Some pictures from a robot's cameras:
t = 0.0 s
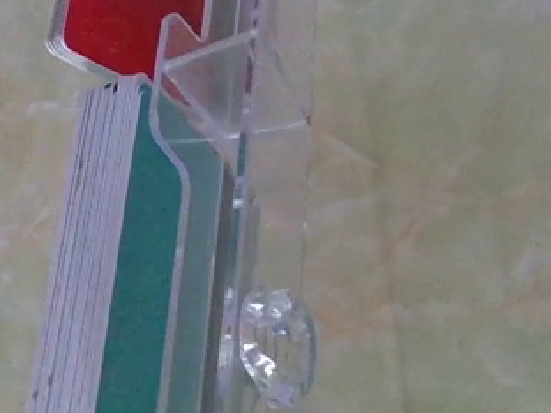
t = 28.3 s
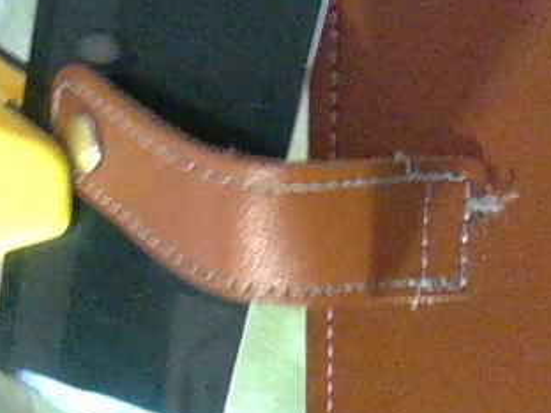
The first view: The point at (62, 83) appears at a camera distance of 12 in.
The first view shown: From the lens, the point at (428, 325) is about 7 in away.
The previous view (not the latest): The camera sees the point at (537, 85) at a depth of 8 in.
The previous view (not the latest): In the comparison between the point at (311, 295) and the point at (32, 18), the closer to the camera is the point at (311, 295).
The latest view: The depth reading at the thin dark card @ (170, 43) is 4 in.
